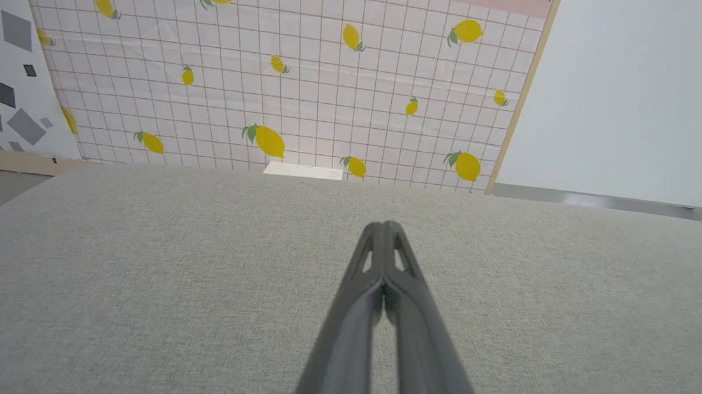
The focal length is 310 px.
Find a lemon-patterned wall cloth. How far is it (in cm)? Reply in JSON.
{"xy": [354, 81], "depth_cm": 81.2}
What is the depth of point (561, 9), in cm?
86.9
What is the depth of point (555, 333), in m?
0.237
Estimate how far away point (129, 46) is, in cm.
75.2
